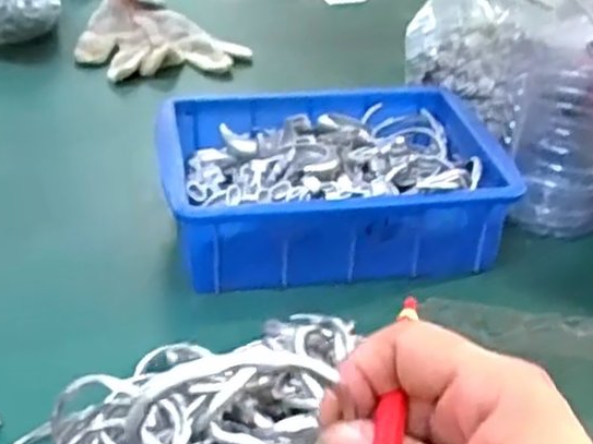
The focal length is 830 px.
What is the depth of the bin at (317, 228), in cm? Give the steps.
Edges: (164, 196), (520, 175)
Real span ≈ 26.9 cm
Apparent span = sqrt((520 - 164)^2 + (196 - 175)^2) = 357 px
Distance = focal length * real span / apparent span = 830 * 26.9 / 357 = 62.5 cm
